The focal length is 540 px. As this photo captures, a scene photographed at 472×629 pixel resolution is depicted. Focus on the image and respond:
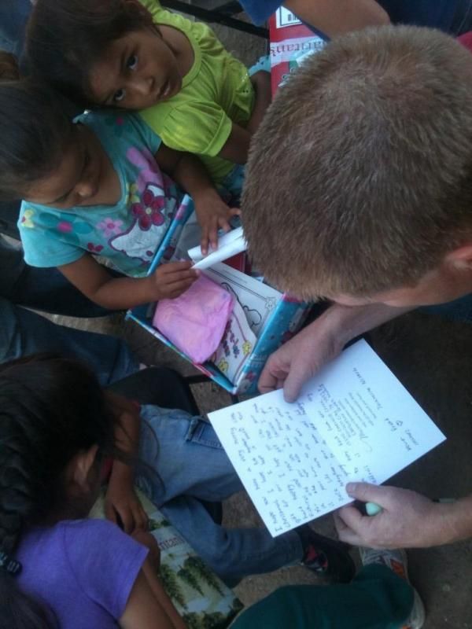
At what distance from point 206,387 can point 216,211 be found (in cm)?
86

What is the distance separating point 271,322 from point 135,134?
1.92 feet

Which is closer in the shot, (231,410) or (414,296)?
(414,296)

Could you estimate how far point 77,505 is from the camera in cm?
113

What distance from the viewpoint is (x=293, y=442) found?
1.11 m

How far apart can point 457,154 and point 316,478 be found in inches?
27.7

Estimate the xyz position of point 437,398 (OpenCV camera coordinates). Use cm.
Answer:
(59, 25, 158)

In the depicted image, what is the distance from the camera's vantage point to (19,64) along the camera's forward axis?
1.23 metres

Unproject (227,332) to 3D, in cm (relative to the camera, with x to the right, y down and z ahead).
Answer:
(-2, 4, 125)

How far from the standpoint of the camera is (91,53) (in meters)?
1.07

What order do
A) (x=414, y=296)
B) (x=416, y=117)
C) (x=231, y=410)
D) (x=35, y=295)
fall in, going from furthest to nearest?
(x=35, y=295)
(x=231, y=410)
(x=414, y=296)
(x=416, y=117)

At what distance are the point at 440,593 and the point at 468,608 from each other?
75 mm

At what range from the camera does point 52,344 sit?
166cm

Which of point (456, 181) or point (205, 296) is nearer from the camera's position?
point (456, 181)

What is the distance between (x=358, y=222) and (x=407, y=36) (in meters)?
0.23

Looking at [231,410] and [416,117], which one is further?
[231,410]

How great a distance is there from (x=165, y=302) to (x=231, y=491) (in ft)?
1.64

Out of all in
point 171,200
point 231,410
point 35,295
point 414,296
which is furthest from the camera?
point 35,295

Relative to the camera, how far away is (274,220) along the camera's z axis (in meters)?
0.65

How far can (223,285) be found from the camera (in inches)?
50.3

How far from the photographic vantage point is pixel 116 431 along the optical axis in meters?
1.24

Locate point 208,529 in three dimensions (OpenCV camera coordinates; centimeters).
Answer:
(-6, 51, 126)

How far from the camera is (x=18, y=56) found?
1564 millimetres
